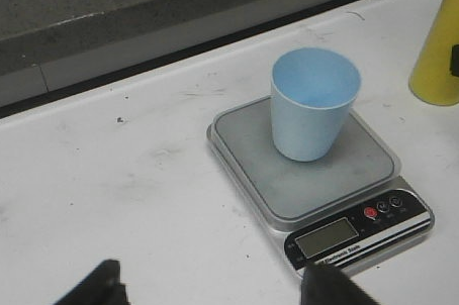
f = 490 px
<question>Hit the cup near (314, 81) from its left side, as seen in the image: would it move toward the picture's middle?</question>
<answer>no</answer>
<question>If someone blew on the scale near (342, 209) from the side facing away from the middle of the photo, which way would it drift in the image, left or right?</question>
<answer>left</answer>
<question>Imagine arms parked at each side of the frame. Which arm, right or left, would need to stretch less to reach the scale near (342, 209)?</question>
<answer>right</answer>
